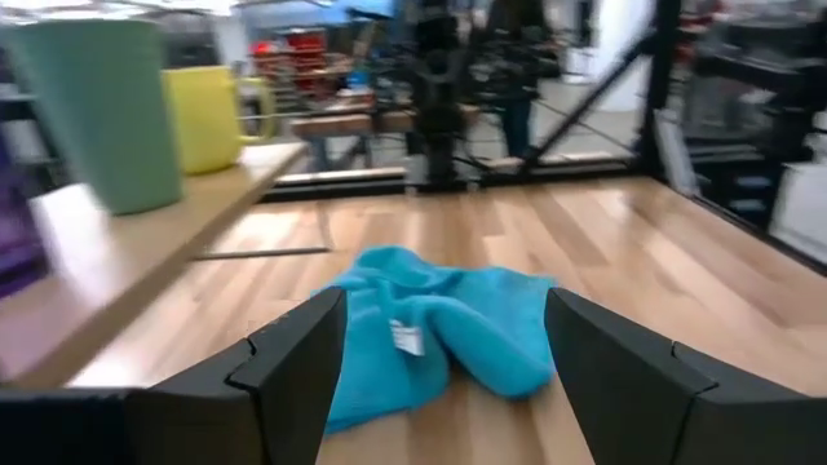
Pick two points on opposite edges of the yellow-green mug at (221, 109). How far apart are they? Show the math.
True size ≈ 8.8 cm
Edge pixels: (214, 67), (232, 164)
Size in pixels = √((232 - 214)² + (164 - 67)²) = 99 px
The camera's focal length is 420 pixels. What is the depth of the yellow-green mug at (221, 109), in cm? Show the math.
Distance = focal length × true size / size in pixels = 420 × 8.8 / 99 = 37.3 cm
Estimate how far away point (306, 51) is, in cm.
498.1
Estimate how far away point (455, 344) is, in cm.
30.4
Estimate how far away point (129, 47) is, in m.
0.26
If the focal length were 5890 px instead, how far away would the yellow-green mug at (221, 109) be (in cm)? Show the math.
Distance = focal length × true size / size in pixels = 5890 × 8.8 / 99 = 523.6 cm
